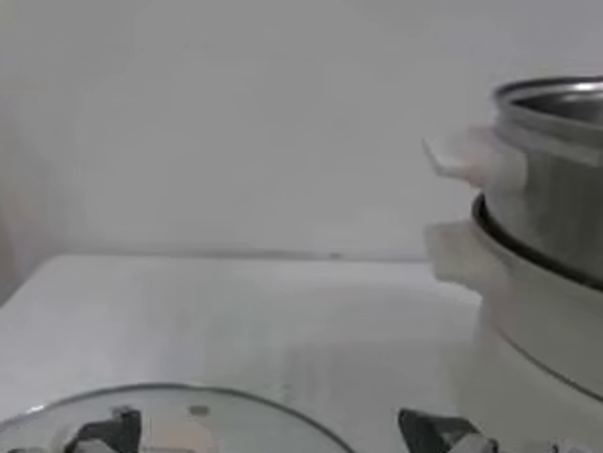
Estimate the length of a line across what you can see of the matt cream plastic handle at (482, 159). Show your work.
Actual size ≈ 4.8 cm
Endpoints: (428, 159), (525, 159)
Apparent size = 525 − 428 = 97 px
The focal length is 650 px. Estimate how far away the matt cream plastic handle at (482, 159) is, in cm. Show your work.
Distance = focal length × actual size ÷ apparent size = 650 × 4.8 ÷ 97 = 32.2 cm
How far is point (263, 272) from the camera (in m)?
0.69
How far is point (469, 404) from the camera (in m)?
0.41
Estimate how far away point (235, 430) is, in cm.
43.1
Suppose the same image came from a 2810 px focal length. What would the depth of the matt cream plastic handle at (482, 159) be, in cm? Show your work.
Distance = focal length × actual size ÷ apparent size = 2810 × 4.8 ÷ 97 = 139.1 cm
